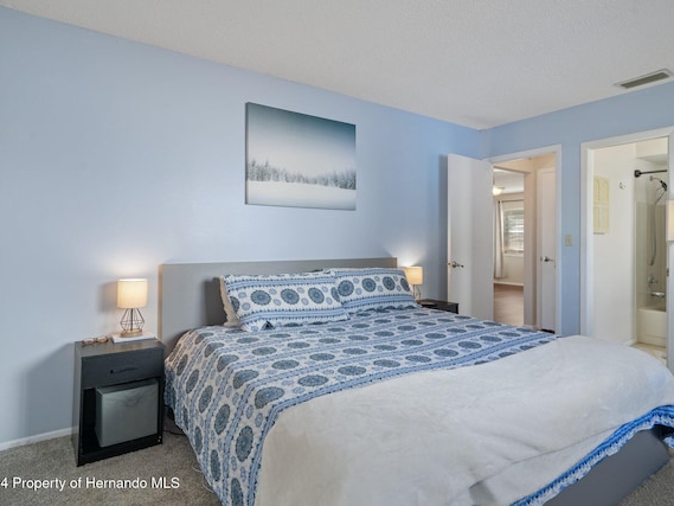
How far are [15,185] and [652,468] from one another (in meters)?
3.70

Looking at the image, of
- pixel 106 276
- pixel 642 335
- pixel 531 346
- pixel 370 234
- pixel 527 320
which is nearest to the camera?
pixel 531 346

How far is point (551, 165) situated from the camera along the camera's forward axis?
539 cm

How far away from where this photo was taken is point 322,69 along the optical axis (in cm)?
312

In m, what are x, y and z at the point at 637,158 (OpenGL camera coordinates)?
(3.53, 1.11, -4.76)

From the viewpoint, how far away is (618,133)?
3606 mm

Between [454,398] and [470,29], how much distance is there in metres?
2.22

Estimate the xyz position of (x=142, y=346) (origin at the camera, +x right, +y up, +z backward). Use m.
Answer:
(-1.12, -0.54, -2.40)

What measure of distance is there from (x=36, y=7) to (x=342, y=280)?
2523mm

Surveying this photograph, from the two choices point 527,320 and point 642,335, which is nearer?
point 642,335

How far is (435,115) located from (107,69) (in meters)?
2.96

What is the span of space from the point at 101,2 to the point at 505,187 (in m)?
8.97

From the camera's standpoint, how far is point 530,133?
14.1 ft

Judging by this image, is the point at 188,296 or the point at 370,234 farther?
the point at 370,234

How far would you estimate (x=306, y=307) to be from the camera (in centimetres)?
280

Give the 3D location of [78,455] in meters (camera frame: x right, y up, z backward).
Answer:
(-1.34, -1.05, -2.16)

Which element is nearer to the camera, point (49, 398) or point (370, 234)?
point (49, 398)

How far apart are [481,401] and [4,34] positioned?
3.09m

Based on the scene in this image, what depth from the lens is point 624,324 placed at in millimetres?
4518

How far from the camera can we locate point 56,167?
2485mm

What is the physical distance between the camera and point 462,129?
459 centimetres

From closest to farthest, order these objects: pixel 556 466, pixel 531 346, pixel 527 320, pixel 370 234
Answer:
pixel 556 466 < pixel 531 346 < pixel 370 234 < pixel 527 320

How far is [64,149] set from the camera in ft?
8.23
